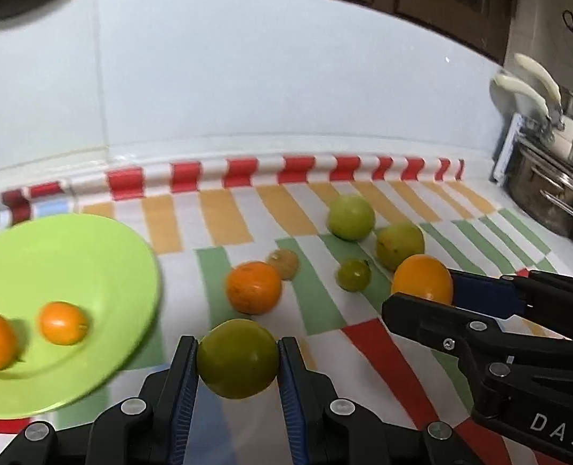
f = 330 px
Which is more close to camera, point column 404, row 308 or the round lime-green plastic plate @ column 81, row 242?
[A] the round lime-green plastic plate @ column 81, row 242 [B] point column 404, row 308
=> [B]
From the camera, how far is the round olive-green fruit @ column 239, row 358?
[A] 5.9 inches [B] 4.0 inches
=> [B]
Depth of point column 136, row 343 from the viewer?
[A] 12.9 inches [B] 3.9 inches [C] 23.4 inches [D] 7.2 inches
=> [D]
Who's closer to the camera, point column 98, row 37 or point column 156, row 78?
[A] point column 98, row 37 [B] point column 156, row 78
=> [A]
How far off is point column 117, row 168 from whoever took this picture?
[A] 12.8 inches [B] 18.7 inches
=> [A]
Of point column 268, row 158 and point column 153, row 386, which lies nearer to the camera?
[A] point column 153, row 386 [B] point column 268, row 158
=> [A]
